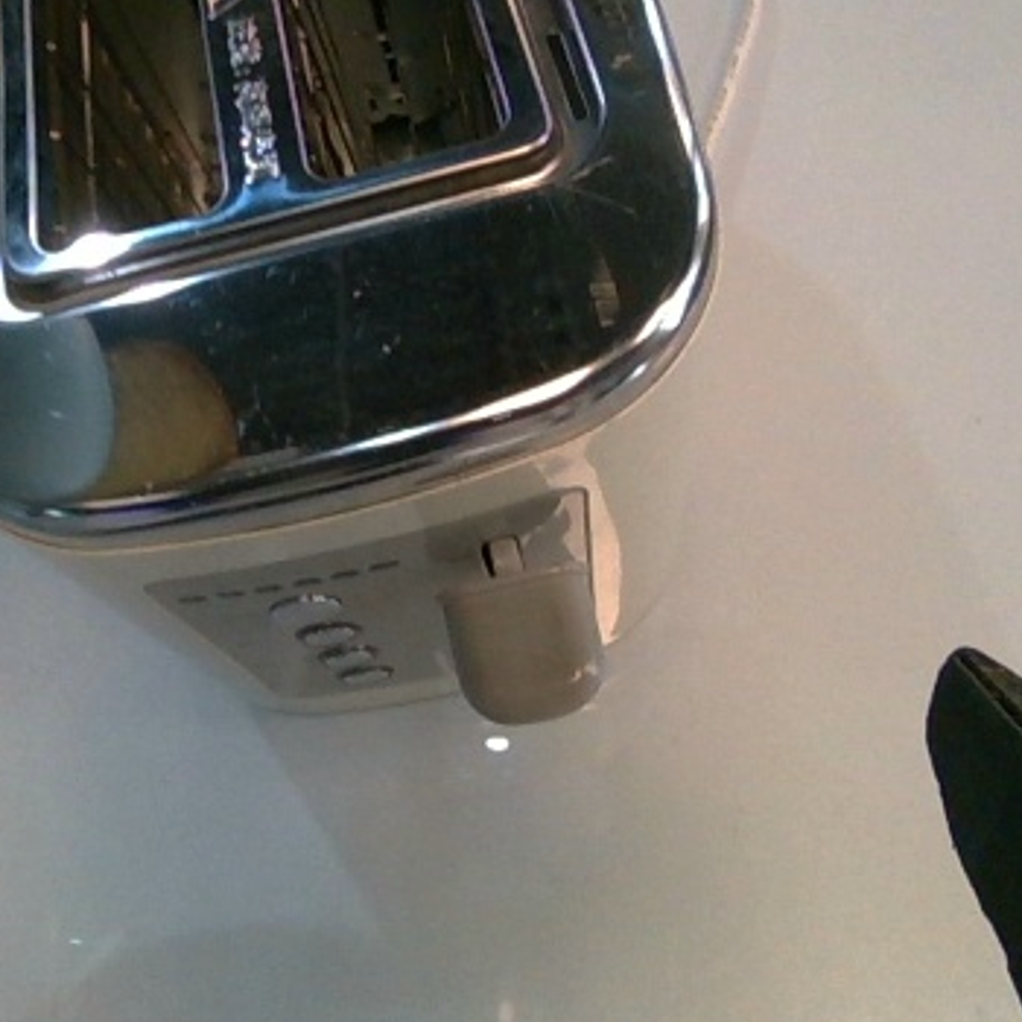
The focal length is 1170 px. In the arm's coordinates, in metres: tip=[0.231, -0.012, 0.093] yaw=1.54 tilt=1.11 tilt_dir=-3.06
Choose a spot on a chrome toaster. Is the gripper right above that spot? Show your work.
Chrome toaster: at (296, 290)
Where the gripper would land: (576, 1011)
Gap right in the picture ≈ -0.030 m
Gap up in the picture ≈ 0.091 m
Picture right, in the arm's axes = (cos(yaw), sin(yaw)) = (cos(1.54), sin(1.54)) = (0.031, 1.000)
Picture up, in the arm's axes = (-sin(yaw), cos(yaw)) = (-1.000, 0.031)
Move = gap right × picture right + gap up × picture up = -0.030 × (0.031, 1.000) + 0.091 × (-1.000, 0.031) = (-0.092, -0.027) m
Target = tip + move = (0.231, -0.012) + (-0.092, -0.027) = (0.139, -0.039) m
Distance to move = √((-0.092)² + (-0.027)²) = 0.096 m
Lined up (within 0.02 m)? 0.096 ≥ 0.02, so no
